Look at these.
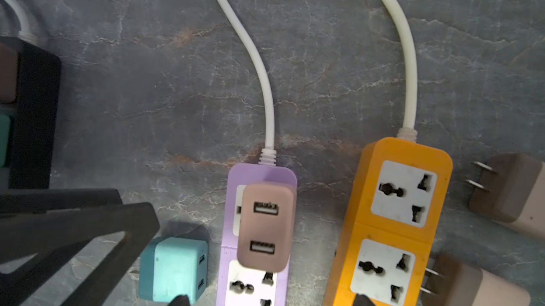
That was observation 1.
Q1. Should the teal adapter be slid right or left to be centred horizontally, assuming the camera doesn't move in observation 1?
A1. Right.

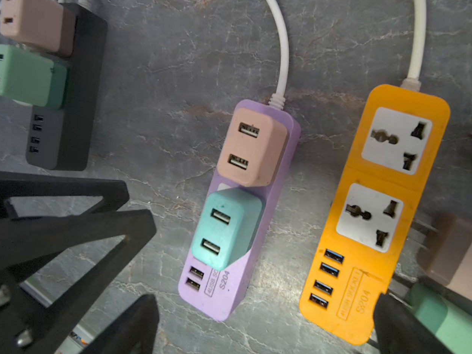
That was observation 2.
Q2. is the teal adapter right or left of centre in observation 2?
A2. Left.

